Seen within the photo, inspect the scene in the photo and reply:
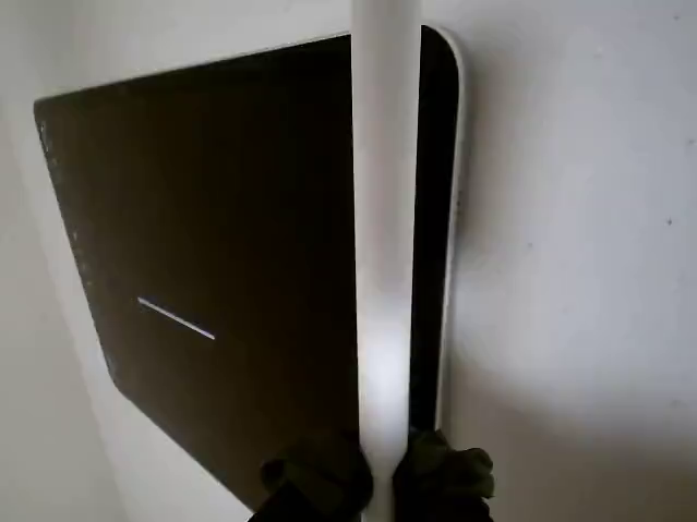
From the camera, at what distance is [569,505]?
0.265 ft

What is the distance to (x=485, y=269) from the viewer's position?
0.078 metres

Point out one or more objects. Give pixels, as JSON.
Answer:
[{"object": "apple pencil", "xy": [386, 217]}]

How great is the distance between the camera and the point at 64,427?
14.93 inches

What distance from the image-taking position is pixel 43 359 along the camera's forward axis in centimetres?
35.8

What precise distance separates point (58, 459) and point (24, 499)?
0.180 feet

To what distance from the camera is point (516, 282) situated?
0.075m

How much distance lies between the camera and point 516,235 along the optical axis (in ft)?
0.239

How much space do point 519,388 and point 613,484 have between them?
0.078 feet

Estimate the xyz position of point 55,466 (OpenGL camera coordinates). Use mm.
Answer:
(-322, -226, -379)

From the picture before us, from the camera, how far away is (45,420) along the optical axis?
367 mm

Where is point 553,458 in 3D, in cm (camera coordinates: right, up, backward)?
(4.3, -4.1, -8.0)

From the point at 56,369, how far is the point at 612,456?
0.465 meters

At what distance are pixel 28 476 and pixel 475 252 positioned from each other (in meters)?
0.520

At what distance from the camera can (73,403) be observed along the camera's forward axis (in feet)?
1.249
